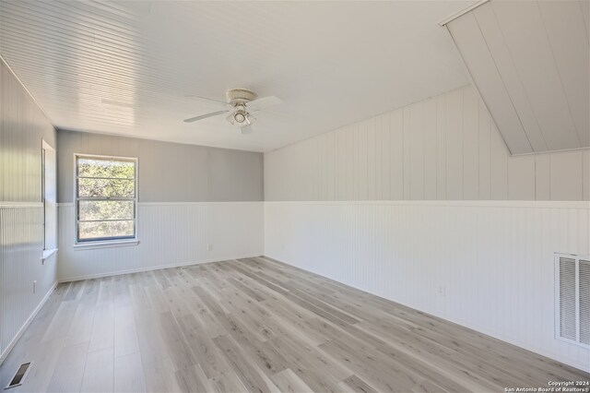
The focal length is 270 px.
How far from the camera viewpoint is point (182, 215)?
561 cm

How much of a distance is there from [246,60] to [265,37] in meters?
0.37

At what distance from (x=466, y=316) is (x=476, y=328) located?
132 mm

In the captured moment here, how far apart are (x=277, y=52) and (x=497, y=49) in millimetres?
1625

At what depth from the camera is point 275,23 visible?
6.05 ft

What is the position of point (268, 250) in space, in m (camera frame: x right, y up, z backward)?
(-0.64, -1.30, -6.48)

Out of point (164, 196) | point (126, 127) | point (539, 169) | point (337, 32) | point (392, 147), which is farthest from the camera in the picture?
point (164, 196)

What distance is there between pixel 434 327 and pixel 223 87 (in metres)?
3.41

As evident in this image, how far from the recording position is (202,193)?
584 cm

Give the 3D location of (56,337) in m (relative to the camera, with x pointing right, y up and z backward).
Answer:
(-2.39, -1.41, -2.69)

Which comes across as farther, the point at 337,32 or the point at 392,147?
the point at 392,147

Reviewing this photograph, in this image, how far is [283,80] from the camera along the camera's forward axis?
2.71 meters

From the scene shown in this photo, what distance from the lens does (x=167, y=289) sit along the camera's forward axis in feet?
13.6

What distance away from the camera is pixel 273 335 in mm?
2729

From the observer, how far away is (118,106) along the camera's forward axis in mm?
3373

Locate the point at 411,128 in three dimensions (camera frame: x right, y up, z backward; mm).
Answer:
(1474, 856, -3385)

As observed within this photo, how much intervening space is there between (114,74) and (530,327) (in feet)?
14.7

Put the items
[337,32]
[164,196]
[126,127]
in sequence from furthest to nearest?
[164,196] > [126,127] > [337,32]

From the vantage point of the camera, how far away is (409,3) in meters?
1.65

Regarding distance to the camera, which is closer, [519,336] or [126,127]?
[519,336]

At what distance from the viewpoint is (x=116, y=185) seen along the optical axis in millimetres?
5020

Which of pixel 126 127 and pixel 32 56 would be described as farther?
pixel 126 127

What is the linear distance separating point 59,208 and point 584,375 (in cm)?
675
